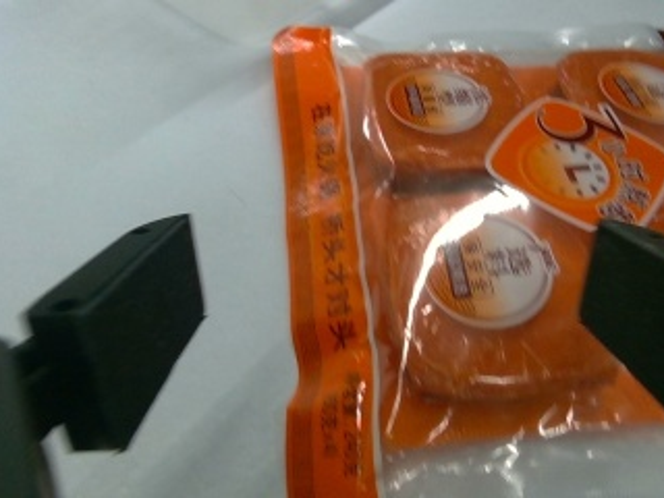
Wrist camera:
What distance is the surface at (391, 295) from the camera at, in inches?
Looks like 4.9in.
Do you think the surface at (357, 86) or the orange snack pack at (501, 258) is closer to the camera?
The orange snack pack at (501, 258) is the nearer one.
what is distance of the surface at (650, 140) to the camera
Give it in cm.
It's roughly 14.3cm from the lens.
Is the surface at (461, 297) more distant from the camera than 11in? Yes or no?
No
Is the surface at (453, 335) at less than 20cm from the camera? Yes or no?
Yes
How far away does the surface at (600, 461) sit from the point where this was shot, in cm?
11.6cm or so.
